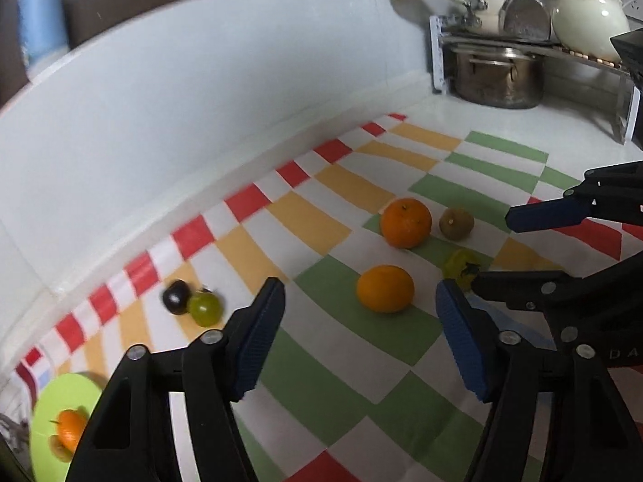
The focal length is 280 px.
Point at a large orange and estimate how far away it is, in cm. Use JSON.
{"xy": [405, 218], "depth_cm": 21.2}
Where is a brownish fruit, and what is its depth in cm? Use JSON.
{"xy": [455, 222], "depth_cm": 21.2}
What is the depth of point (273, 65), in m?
0.298
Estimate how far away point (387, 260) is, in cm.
21.9
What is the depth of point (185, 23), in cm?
19.9
